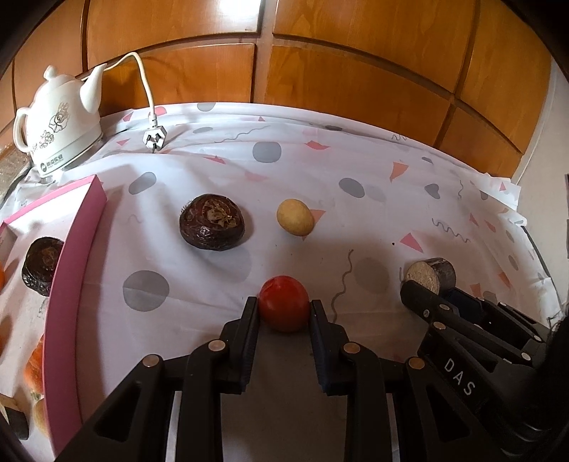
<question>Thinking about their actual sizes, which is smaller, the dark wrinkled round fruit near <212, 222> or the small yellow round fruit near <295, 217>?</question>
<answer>The small yellow round fruit.</answer>
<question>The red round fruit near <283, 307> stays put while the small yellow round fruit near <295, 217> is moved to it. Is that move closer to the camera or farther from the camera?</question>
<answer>Closer.</answer>
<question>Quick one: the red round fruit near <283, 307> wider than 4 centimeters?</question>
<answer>Nope.</answer>
